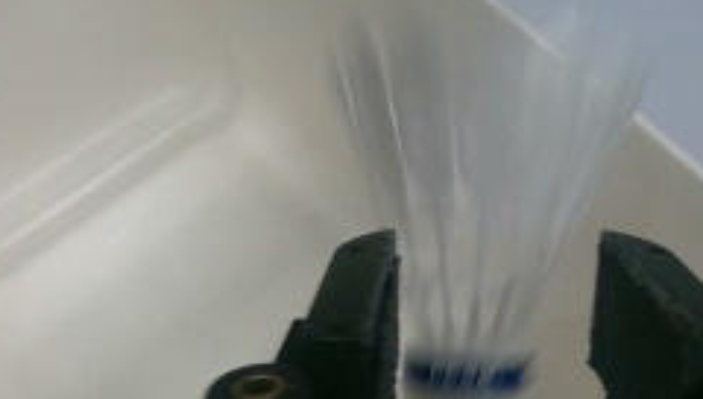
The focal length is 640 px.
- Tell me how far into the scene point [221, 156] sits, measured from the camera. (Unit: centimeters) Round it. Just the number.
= 30
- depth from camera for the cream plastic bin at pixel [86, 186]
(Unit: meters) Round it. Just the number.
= 0.30
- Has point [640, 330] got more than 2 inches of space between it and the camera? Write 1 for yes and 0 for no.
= 1
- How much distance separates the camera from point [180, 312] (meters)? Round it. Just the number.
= 0.27
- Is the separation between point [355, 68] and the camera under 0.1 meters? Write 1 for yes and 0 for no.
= 0
